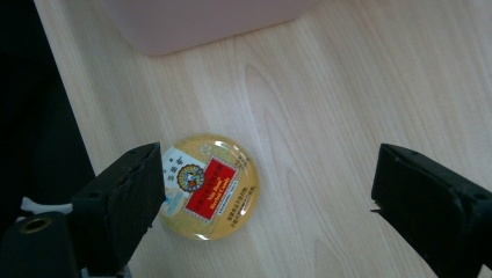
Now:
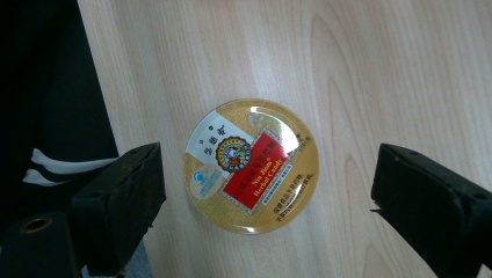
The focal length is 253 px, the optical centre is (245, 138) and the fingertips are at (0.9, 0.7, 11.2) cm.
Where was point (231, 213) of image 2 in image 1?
[194, 225]
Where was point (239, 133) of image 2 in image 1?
[193, 161]
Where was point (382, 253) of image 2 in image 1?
[328, 245]
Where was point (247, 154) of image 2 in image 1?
[201, 176]
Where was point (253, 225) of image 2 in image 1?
[212, 232]
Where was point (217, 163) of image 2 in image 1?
[179, 187]
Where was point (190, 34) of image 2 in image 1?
[151, 88]
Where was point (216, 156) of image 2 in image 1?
[177, 181]
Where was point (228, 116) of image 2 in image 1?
[183, 149]
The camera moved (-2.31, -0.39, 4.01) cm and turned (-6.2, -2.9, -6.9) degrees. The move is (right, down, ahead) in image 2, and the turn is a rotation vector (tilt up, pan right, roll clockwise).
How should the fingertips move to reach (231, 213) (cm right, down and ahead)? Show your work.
In image 1: (194, 225)
Lens distortion: small
With the camera's turn undone = (194, 225) rotated by (6.2, 2.9, 6.9) degrees = (200, 189)
Disparity in x = 200 − 231 = -31 px
Pixels from centre = 200 − 245 = -45 px
Depth = (focal length × move right − pixels from centre × move ahead) / disparity = (253 × (-2.31) − (-45) × 4.01) / (-31) = (-584.43 − (-180.45)) / (-31) = -403.98 / (-31) = 13.0 cm
Right of the camera = (x − centre x) × depth / focal length = (231 − 245) × 13.0 / 253 = -0.7 cm
Down from the camera = (y − centre y) × depth / focal length = (213 − 138) × 13.0 / 253 = 3.9 cm
Offset = (right, down, depth) − fingertips = (-0.7, 3.9, 13.0) − (0.9, 0.7, 11.2) = (-1.6, 3.2, 1.8) cm
Between the fingers? no
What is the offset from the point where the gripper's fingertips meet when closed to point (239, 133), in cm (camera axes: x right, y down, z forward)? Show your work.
In image 1: (193, 161)
Lens distortion: small
With the camera's turn undone = (193, 161) rotated by (6.2, 2.9, 6.9) degrees = (206, 128)
Disparity in x = 206 − 239 = -33 px
Pixels from centre = 206 − 245 = -39 px
Depth = (focal length × move right − pixels from centre × move ahead) / disparity = (253 × (-2.31) − (-39) × 4.01) / (-33) = (-584.43 − (-156.39)) / (-33) = -428.04 / (-33) = 13.0 cm
Right of the camera = (x − centre x) × depth / focal length = (239 − 245) × 13.0 / 253 = -0.3 cm
Down from the camera = (y − centre y) × depth / focal length = (133 − 138) × 13.0 / 253 = -0.3 cm
Offset = (right, down, depth) − fingertips = (-0.3, -0.3, 13.0) − (0.9, 0.7, 11.2) = (-1.2, -1.0, 1.8) cm
Between the fingers? no
